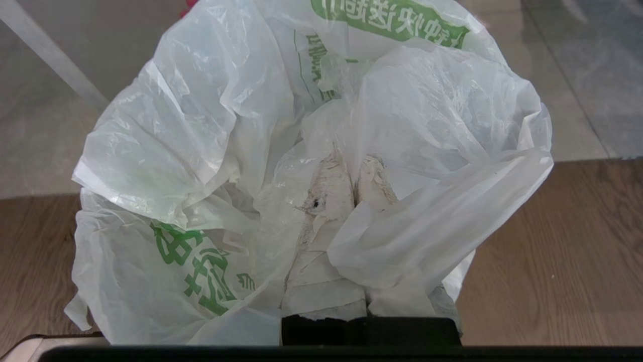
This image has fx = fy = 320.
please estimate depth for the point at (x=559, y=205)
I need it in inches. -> 31.0 inches.
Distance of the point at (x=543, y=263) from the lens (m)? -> 0.726 metres.
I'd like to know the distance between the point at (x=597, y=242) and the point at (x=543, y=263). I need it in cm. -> 14.8 centimetres.
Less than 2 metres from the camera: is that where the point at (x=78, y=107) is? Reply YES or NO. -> YES.
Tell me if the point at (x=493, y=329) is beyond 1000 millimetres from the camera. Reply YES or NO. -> NO.
